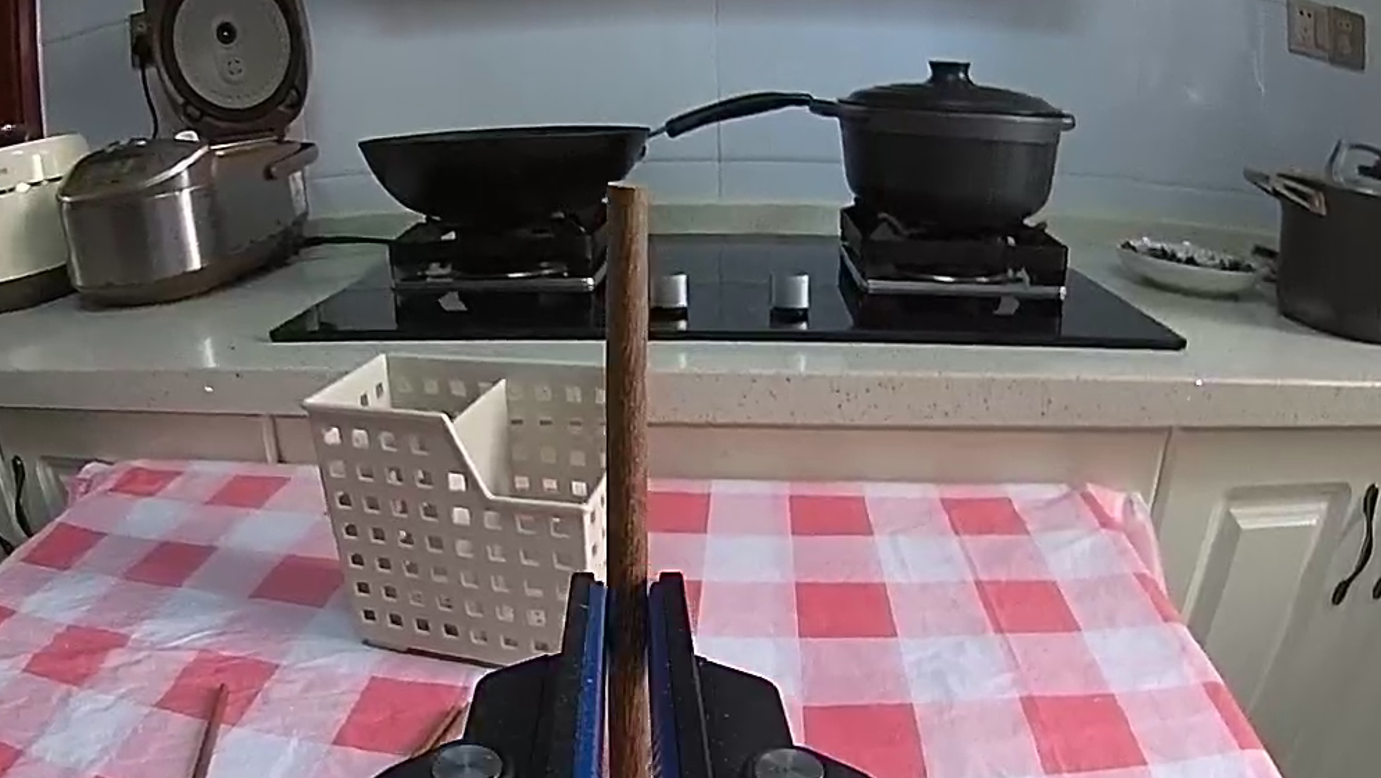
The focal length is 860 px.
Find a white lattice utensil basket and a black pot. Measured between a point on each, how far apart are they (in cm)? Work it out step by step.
White lattice utensil basket: pixel (460, 468), depth ≈ 38.9 cm
Black pot: pixel (945, 149), depth ≈ 72.0 cm
Offset in the image plane ≈ 44.9 cm
Depth offset = 72.0 − 38.9 = 33.1 cm
Distance = √(offset in the image plane² + depth offset²) = √(44.9² + 33.1²) = 55.8 cm
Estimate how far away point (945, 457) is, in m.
0.60
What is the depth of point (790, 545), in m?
0.55
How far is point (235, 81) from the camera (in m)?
1.07
